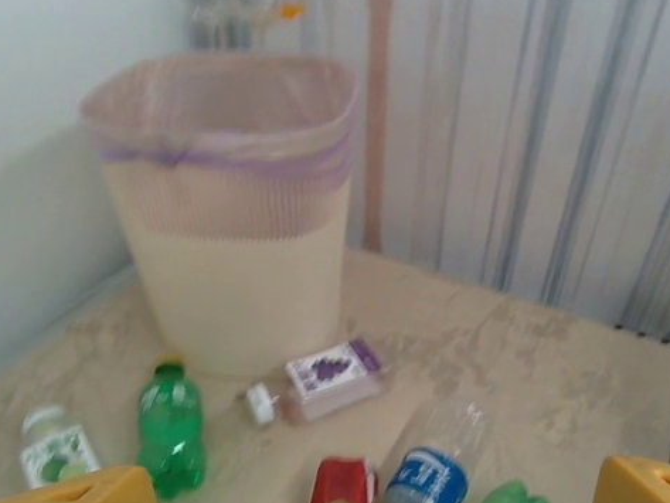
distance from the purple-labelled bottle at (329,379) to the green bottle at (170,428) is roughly 16 cm
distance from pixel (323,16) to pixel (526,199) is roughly 38 cm
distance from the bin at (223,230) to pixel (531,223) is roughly 45 cm
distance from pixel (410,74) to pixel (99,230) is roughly 51 cm
